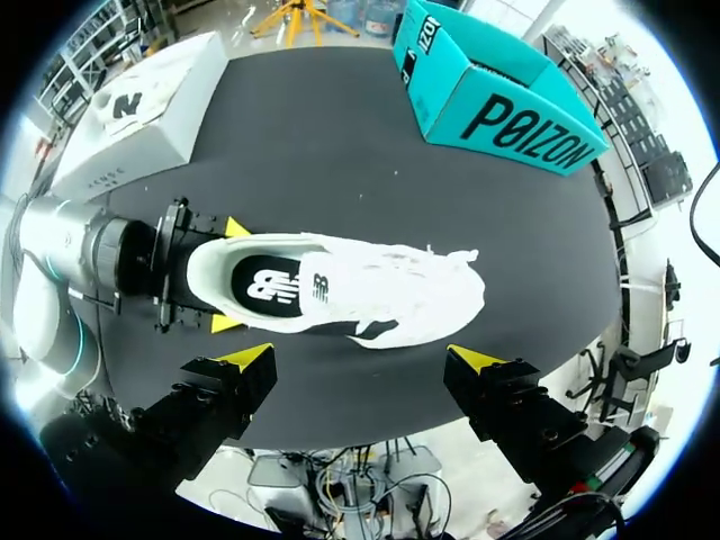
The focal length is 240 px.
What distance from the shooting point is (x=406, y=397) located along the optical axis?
0.26m

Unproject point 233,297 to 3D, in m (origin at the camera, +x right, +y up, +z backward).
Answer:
(-0.124, -0.031, -0.205)

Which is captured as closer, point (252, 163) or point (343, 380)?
point (343, 380)

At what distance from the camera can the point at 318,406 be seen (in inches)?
9.59

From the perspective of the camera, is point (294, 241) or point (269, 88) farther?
point (269, 88)

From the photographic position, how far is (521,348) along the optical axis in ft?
0.96

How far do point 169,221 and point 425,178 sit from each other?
32.3 centimetres

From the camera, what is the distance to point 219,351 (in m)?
0.24

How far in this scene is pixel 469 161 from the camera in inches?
12.95

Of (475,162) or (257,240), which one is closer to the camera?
(257,240)

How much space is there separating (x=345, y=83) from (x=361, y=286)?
359 millimetres

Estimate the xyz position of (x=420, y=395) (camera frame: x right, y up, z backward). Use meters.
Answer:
(0.074, -0.164, -0.262)

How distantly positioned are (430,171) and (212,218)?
28.7cm

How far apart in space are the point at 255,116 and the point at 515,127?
1.310 feet

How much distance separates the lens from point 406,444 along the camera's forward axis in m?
0.82

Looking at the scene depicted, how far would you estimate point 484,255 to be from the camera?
30.4cm

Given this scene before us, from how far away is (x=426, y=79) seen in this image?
0.26m
